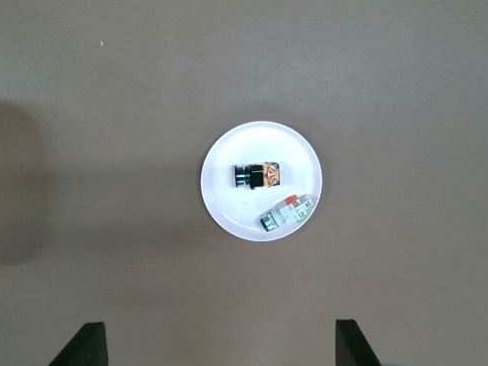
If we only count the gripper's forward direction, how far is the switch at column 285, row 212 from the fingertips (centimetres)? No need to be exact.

43 cm

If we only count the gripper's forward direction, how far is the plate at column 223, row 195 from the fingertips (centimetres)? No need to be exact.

44 cm

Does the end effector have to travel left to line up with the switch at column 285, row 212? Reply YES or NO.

NO

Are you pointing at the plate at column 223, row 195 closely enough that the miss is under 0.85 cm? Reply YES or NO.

NO

